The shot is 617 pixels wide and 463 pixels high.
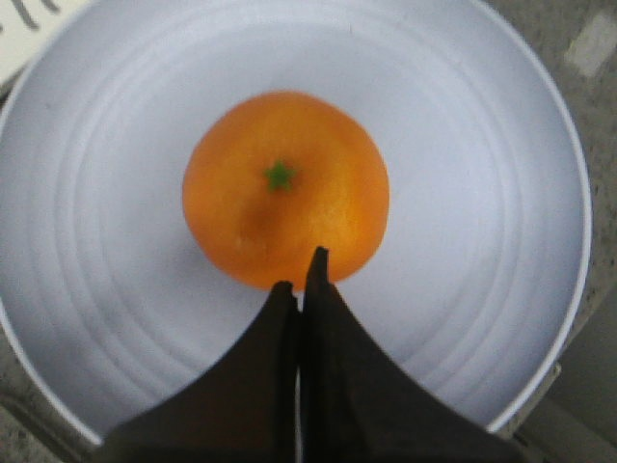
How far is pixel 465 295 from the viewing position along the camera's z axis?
0.206m

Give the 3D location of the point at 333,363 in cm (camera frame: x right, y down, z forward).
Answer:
(0.4, 2.7, 8.3)

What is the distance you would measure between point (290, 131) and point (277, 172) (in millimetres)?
14

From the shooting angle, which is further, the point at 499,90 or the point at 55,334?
the point at 499,90

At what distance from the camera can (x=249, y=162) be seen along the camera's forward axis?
0.480 ft

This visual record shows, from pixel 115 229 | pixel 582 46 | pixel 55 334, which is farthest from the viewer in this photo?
pixel 582 46

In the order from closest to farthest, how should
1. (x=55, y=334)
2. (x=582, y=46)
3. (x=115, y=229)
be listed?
(x=55, y=334)
(x=115, y=229)
(x=582, y=46)

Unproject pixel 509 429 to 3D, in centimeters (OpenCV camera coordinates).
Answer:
(8.4, 9.2, 20.0)

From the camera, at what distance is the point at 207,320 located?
0.193 metres

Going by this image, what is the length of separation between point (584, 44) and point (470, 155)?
0.283 ft

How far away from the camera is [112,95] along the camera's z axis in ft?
0.665

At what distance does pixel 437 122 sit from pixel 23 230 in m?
0.174

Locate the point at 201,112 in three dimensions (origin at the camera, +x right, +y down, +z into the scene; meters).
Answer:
(-0.048, -0.043, 0.208)

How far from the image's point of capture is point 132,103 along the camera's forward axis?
207mm

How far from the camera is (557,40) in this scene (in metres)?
0.232

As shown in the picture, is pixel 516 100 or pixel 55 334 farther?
pixel 516 100

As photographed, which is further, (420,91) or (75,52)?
(420,91)

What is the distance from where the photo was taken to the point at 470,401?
0.614 ft

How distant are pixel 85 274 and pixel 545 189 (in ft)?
0.624

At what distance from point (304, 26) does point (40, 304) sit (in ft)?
0.517

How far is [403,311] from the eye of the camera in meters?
0.202

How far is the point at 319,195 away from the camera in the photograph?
0.470 ft

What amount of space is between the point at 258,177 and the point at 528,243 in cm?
12.3
